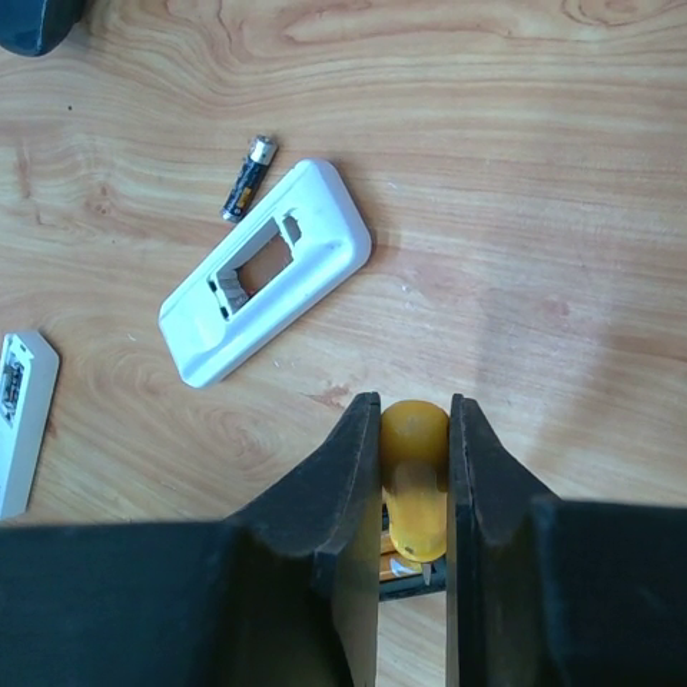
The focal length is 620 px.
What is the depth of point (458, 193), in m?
0.228
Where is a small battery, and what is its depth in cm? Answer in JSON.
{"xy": [264, 146], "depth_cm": 26.7}
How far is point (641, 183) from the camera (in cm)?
19.3
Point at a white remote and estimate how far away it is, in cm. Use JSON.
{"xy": [27, 368], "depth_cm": 38.8}
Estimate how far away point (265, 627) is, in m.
0.046
